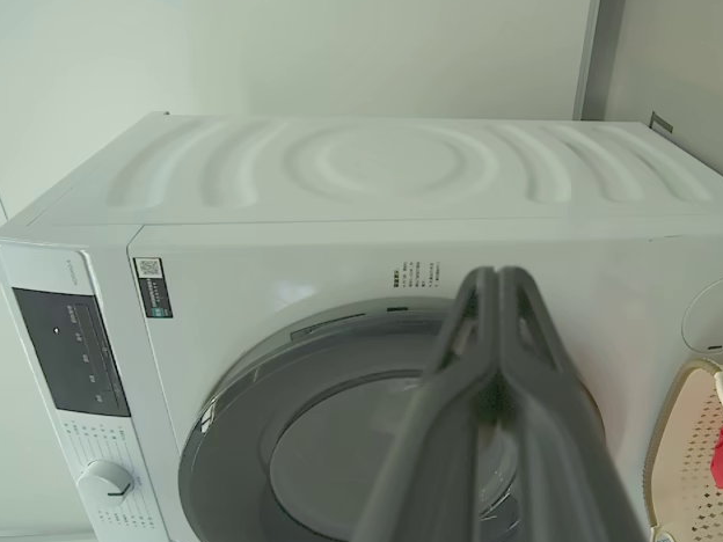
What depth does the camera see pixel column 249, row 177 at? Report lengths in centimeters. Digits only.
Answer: 71.0
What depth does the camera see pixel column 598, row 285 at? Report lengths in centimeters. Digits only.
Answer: 55.6
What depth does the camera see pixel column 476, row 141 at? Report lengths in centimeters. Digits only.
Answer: 79.6
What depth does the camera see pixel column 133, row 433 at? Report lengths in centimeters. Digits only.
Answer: 70.2
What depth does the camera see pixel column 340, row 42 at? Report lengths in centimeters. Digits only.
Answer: 109.7
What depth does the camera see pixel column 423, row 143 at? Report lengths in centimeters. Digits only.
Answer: 80.5
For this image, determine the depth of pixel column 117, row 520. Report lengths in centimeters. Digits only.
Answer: 77.7
